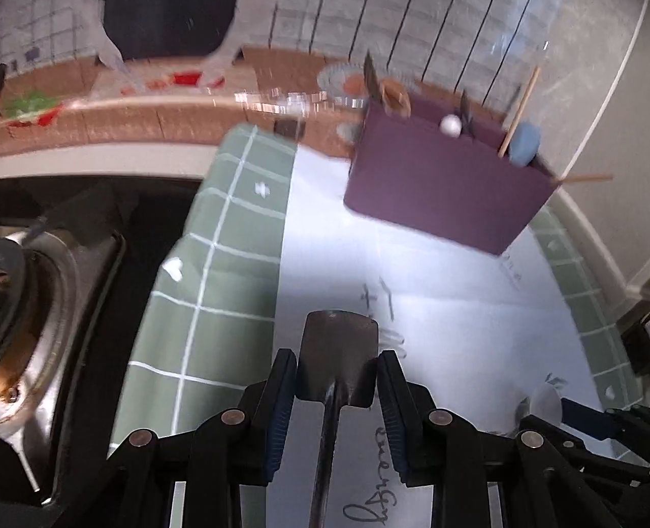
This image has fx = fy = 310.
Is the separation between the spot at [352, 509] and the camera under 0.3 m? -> yes
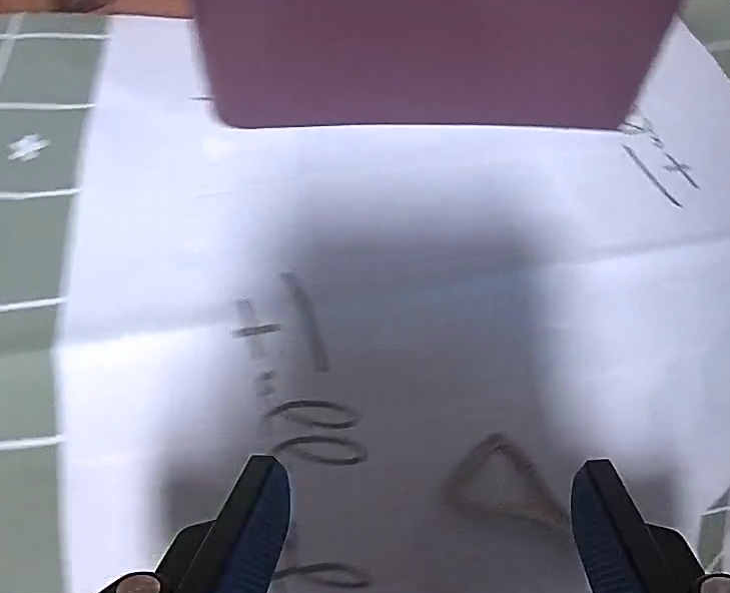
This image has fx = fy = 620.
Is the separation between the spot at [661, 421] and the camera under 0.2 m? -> yes
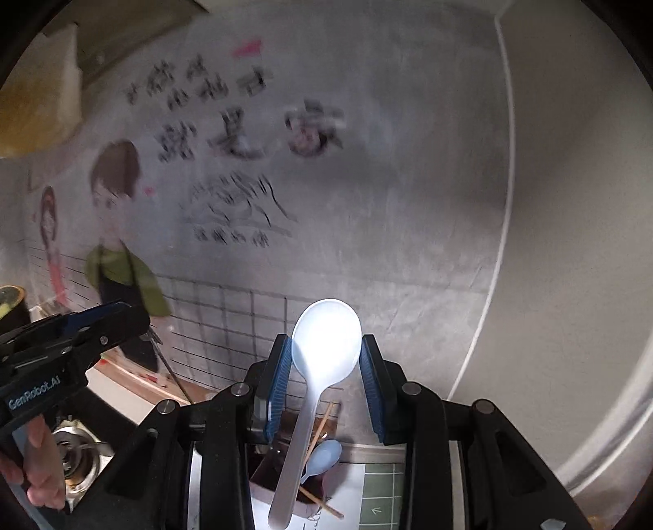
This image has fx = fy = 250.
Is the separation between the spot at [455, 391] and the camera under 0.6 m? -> yes
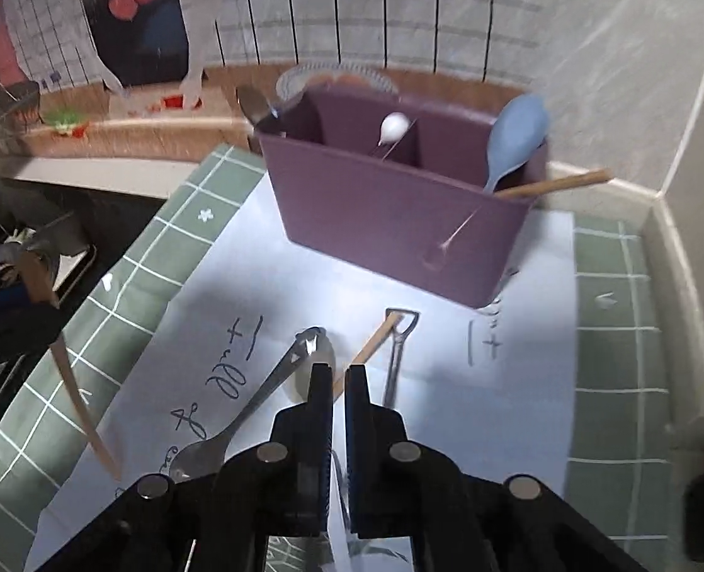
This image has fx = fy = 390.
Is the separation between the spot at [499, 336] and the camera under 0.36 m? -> yes
